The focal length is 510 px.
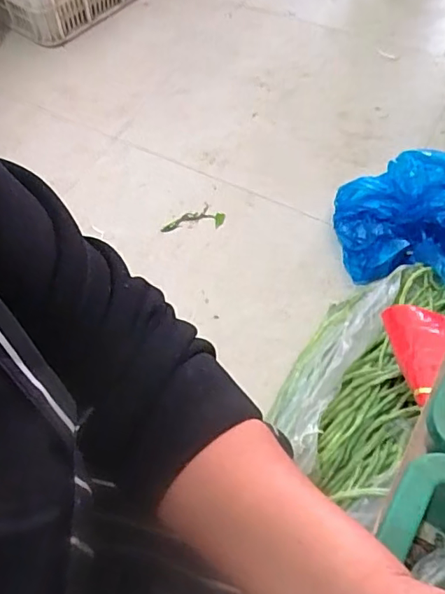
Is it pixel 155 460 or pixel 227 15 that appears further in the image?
pixel 227 15

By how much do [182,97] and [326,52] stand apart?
0.406 metres

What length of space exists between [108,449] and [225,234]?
0.774 metres

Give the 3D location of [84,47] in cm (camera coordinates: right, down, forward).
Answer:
(-39.2, -70.9, 137.4)

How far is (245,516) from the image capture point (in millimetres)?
273

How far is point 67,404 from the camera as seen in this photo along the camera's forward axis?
0.264 meters

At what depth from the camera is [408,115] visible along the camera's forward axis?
1.234 metres

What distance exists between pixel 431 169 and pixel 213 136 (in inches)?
18.45

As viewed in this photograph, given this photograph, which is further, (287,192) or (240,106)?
(240,106)

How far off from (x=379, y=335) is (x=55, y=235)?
61.9 cm

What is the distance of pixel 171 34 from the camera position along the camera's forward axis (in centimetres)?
137.1

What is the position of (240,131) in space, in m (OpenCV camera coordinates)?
(0.042, -0.386, 1.170)

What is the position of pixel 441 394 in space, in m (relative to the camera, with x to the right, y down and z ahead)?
(0.135, 0.059, 0.339)

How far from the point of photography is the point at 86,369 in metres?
0.279

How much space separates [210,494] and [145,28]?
56.72 inches

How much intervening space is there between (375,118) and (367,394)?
2.410 ft

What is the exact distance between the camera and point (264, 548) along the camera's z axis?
0.265 metres

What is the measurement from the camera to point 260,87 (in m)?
1.240

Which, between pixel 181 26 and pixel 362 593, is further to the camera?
pixel 181 26

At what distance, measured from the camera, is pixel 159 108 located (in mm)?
1259

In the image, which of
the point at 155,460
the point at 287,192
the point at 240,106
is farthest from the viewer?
the point at 240,106

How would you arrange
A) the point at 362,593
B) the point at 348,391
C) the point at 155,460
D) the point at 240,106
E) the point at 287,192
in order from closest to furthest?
the point at 362,593 → the point at 155,460 → the point at 348,391 → the point at 287,192 → the point at 240,106

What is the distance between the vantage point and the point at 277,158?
3.754 feet
